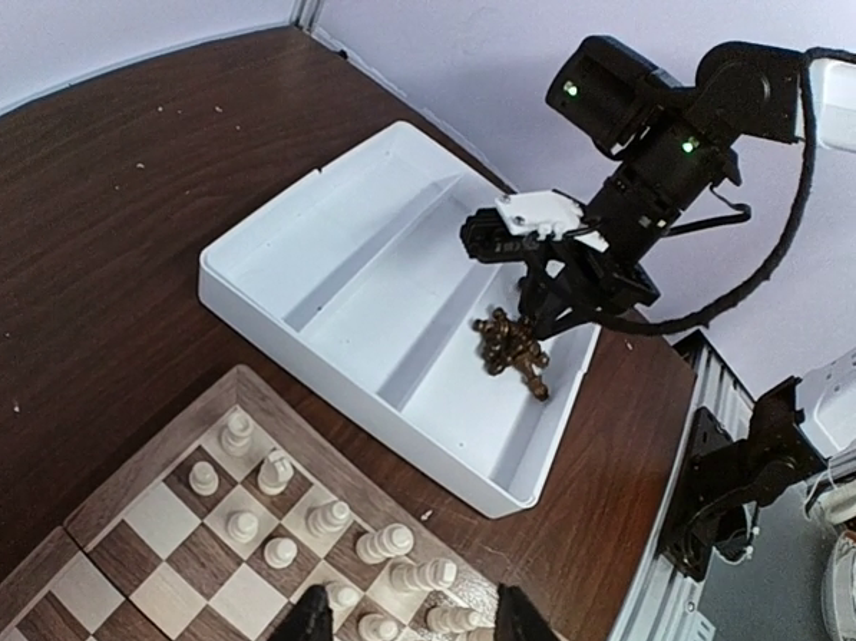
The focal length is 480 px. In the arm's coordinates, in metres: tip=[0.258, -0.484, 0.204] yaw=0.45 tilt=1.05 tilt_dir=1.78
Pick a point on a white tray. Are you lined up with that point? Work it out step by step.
White tray: at (360, 297)
Spot straight below the gripper: (285, 618)
Gap right in the image ≈ 0.029 m
Gap up in the image ≈ 0.229 m
Image right, in the arm's axes = (cos(yaw), sin(yaw)) = (cos(0.45), sin(0.45)) = (0.900, 0.435)
Image up, in the arm's axes = (-sin(yaw), cos(yaw)) = (-0.435, 0.900)
Move = gap right * image right + gap up * image up = 0.029 * (0.900, 0.435) + 0.229 * (-0.435, 0.900) = (-0.074, 0.219) m
Goal = tip + move = (0.258, -0.484) + (-0.074, 0.219) = (0.184, -0.265) m
Distance to move = sqrt((-0.074)^2 + 0.219^2) = 0.231 m
Lined up (within 0.02 m)? 0.231 >= 0.02, so no
